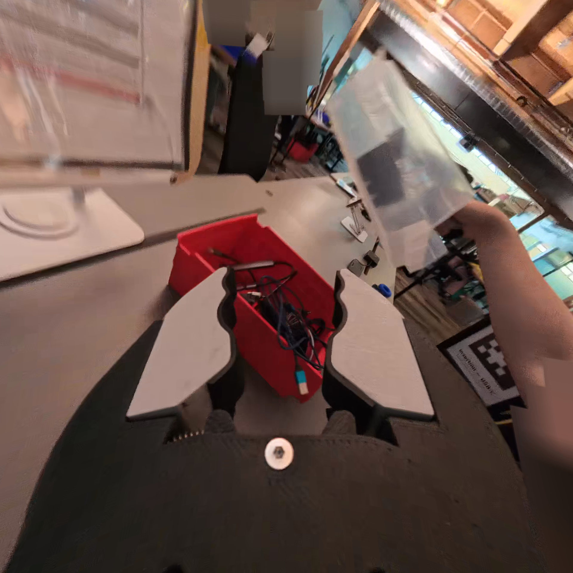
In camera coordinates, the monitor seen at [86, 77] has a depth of 0.225 m.
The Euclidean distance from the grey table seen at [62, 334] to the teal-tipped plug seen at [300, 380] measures 0.277 m.
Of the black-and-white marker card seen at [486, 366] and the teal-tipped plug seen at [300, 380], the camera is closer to the teal-tipped plug.
